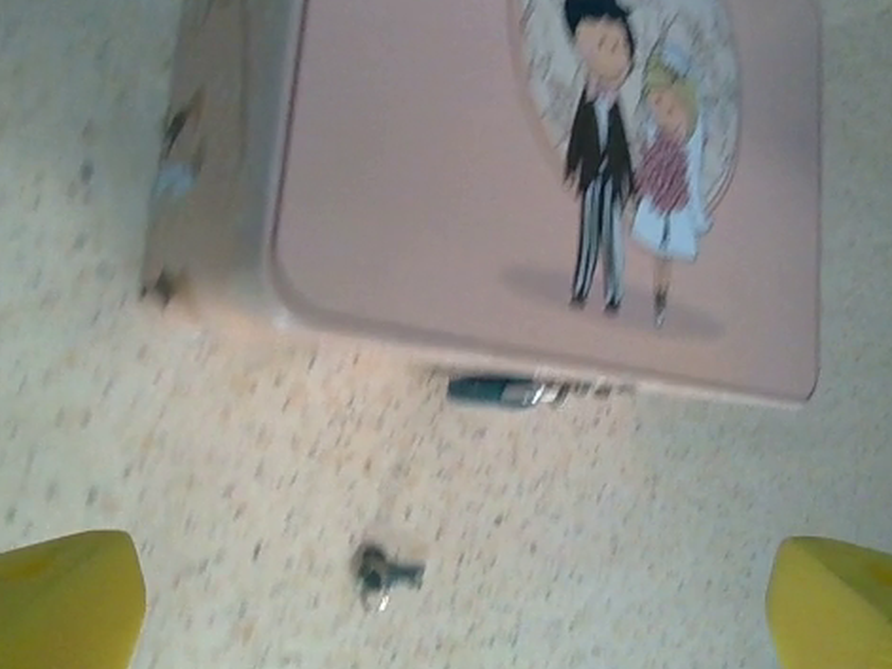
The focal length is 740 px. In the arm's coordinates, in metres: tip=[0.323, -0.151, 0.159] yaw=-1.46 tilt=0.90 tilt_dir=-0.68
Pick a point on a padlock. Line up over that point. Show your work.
Padlock: at (510, 389)
Going straight down, the gripper lands at: (106, 467)
Error right in the image ≈ 0.114 m
Error up in the image ≈ 0.022 m
Image right, in the arm's axes = (cos(yaw), sin(yaw)) = (cos(-1.46), sin(-1.46)) = (0.111, -0.994)
Image up, in the arm's axes = (-sin(yaw), cos(yaw)) = (0.994, 0.111)
Move = error right × image right + error up × image up = 0.114 × (0.111, -0.994) + 0.022 × (0.994, 0.111) = (0.035, -0.111) m
Target = tip + move = (0.323, -0.151) + (0.035, -0.111) = (0.358, -0.262) m
Distance to move = √(0.035² + (-0.111)²) = 0.116 m
Already lined up (within 0.02 m)? 0.116 ≥ 0.02, so no
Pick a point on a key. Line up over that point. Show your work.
Key: at (387, 571)
Going straight down, the gripper lands at: (106, 467)
Error right in the image ≈ 0.095 m
Error up in the image ≈ -0.043 m
Image right, in the arm's axes = (cos(yaw), sin(yaw)) = (cos(-1.46), sin(-1.46)) = (0.111, -0.994)
Image up, in the arm's axes = (-sin(yaw), cos(yaw)) = (0.994, 0.111)
Move = error right × image right + error up × image up = 0.095 × (0.111, -0.994) + (-0.043) × (0.994, 0.111) = (-0.032, -0.099) m
Target = tip + move = (0.323, -0.151) + (-0.032, -0.099) = (0.291, -0.250) m
Distance to move = √((-0.032)² + (-0.099)²) = 0.104 m
Already lined up (within 0.02 m)? 0.104 ≥ 0.02, so no
